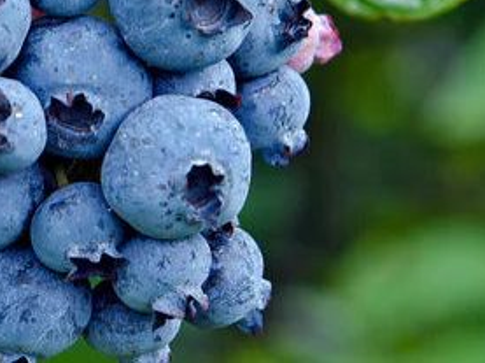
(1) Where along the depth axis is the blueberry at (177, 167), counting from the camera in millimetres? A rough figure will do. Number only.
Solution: 223
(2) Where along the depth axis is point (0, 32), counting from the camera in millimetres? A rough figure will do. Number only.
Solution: 227
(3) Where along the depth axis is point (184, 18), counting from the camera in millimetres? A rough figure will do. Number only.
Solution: 227
